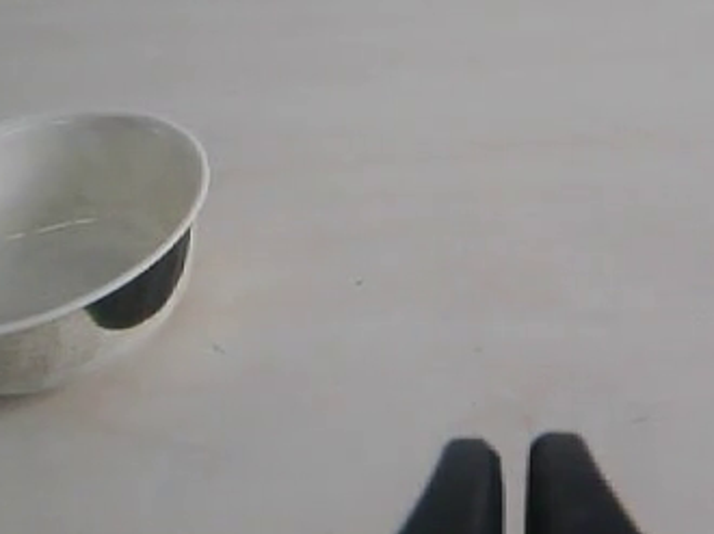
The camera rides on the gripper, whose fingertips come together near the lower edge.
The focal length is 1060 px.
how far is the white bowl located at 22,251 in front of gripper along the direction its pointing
11 in or so.
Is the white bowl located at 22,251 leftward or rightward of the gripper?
Confirmed: left.
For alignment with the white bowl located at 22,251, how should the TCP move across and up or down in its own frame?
Shift 7 in left and 3 in down.
